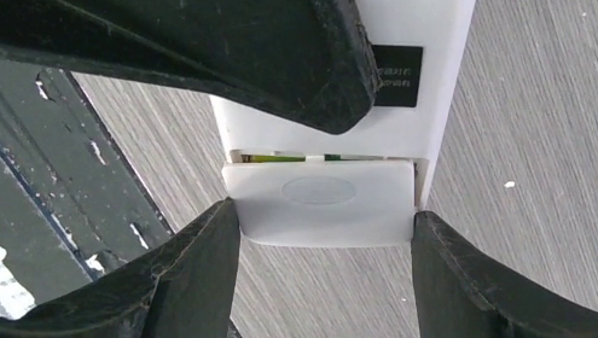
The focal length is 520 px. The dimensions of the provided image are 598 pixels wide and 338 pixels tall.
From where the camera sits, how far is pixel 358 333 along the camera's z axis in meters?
0.337

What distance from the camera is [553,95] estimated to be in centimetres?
26.2

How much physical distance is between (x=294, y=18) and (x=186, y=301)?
5.3cm

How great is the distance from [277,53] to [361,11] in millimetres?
17

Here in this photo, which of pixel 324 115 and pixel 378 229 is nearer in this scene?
pixel 324 115

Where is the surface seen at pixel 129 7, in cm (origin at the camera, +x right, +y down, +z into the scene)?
(-2.6, -2.5, 8.1)

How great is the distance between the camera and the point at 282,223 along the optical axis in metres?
0.148

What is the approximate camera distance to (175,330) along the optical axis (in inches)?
3.56

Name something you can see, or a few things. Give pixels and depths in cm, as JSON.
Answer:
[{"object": "batteries", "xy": [286, 158], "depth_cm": 13.8}]

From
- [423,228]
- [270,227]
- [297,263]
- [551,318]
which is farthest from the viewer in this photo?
[297,263]

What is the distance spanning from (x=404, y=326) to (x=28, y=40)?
299 millimetres

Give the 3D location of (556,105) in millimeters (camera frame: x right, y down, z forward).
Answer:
(135, -33, 264)

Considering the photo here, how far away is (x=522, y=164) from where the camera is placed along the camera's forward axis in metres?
0.279

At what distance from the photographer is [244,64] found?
3.49 inches

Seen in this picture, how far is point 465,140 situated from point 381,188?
159mm

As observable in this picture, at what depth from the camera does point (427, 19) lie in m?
0.091

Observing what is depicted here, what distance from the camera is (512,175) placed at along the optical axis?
282 mm

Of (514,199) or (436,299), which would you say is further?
(514,199)
